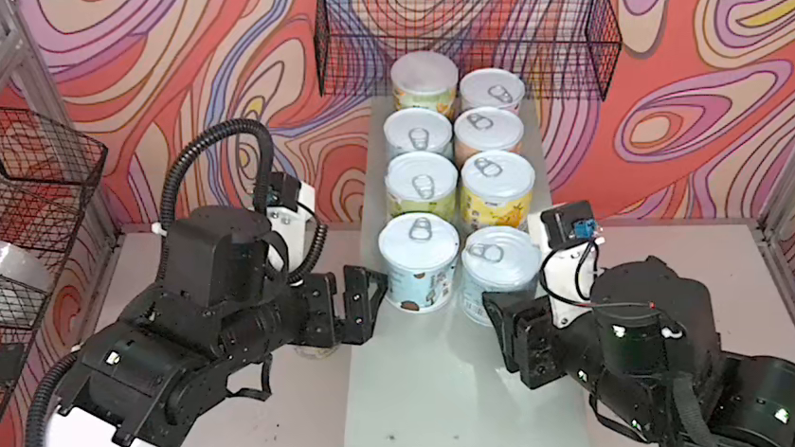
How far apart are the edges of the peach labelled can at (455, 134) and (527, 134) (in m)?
0.079
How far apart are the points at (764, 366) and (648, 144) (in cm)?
78.1
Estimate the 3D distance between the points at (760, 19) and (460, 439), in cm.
81.0
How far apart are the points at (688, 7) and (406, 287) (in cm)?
66.3
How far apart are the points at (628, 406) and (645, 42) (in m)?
0.736
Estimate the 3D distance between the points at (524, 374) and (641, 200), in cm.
80.5
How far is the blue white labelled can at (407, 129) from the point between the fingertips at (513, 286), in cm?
23.2
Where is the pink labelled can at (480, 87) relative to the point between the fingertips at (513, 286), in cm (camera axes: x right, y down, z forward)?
-1.3, -23.4, 16.9
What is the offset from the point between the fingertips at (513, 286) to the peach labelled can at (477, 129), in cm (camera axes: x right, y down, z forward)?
-2.2, -17.4, 12.0
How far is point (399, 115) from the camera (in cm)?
78.0
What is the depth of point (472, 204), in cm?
70.6
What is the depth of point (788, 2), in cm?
98.4
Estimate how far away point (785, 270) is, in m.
1.247
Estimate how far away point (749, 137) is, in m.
1.161
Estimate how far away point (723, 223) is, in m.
1.286
